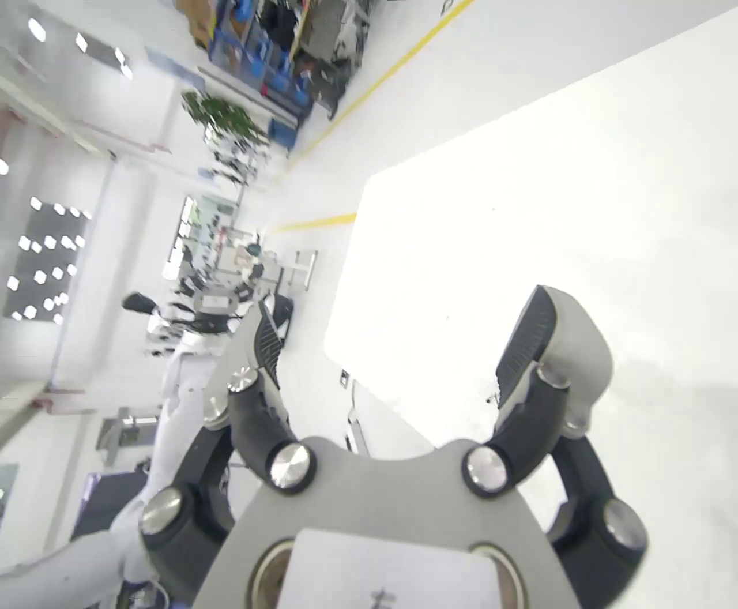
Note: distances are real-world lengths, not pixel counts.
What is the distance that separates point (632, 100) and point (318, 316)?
2.51m

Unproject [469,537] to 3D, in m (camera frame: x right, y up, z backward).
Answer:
(0.015, -0.048, -0.049)

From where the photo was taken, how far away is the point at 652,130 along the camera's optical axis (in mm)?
291

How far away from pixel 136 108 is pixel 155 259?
332.7 cm

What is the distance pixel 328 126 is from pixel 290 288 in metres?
2.46

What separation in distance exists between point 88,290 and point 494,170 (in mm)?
8129

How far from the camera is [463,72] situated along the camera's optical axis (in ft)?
5.66

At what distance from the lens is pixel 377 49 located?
2.98 metres

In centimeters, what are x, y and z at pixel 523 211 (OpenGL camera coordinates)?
(20.5, 11.3, -39.5)

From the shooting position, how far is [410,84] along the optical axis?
7.352 feet

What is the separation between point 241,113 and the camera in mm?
4755

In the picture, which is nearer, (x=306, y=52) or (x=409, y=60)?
(x=409, y=60)

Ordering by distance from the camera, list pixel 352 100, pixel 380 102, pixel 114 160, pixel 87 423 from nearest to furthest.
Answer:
pixel 380 102 < pixel 352 100 < pixel 87 423 < pixel 114 160

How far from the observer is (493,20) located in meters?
1.59

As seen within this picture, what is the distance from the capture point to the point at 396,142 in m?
2.19

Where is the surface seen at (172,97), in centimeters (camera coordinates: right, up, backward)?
(-496.3, 423.6, -581.5)

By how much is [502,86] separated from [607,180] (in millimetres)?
1525

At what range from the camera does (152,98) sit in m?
5.70

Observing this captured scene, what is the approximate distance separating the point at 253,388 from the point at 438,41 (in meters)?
2.80

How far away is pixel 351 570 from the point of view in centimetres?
4.4

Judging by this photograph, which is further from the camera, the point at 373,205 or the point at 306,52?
the point at 306,52

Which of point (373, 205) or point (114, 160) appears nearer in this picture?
point (373, 205)

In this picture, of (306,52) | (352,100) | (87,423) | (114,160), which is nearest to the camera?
(352,100)
